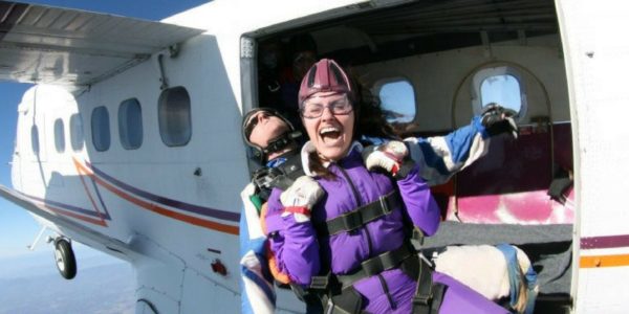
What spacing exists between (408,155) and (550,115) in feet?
15.2

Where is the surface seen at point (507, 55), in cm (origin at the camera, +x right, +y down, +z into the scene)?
(261, -136, 643)

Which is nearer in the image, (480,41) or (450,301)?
(450,301)

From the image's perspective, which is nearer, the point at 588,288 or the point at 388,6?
the point at 588,288

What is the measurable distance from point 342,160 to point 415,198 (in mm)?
416

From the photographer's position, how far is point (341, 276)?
2287 millimetres

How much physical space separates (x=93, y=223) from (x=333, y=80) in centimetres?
629

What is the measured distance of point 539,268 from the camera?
422cm

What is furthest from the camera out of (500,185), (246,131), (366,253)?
(500,185)

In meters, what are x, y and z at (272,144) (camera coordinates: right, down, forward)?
(-0.27, -0.08, 3.04)

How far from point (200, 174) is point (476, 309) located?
10.4 feet

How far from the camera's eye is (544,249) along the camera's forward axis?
4.73 metres

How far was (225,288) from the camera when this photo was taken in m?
4.64

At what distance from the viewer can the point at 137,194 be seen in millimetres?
5875

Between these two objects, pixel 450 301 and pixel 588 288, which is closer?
pixel 450 301

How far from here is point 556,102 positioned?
6.18 m

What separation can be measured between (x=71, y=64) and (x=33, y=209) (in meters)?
1.83

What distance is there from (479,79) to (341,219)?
5.15m

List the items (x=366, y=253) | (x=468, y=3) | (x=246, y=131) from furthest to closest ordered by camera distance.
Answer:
(x=468, y=3)
(x=246, y=131)
(x=366, y=253)

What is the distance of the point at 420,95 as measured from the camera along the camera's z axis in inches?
278

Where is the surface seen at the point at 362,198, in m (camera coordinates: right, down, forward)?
(0.23, 0.20, 2.27)

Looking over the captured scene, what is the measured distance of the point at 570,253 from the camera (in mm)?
4055

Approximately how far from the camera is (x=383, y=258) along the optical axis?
2250 millimetres
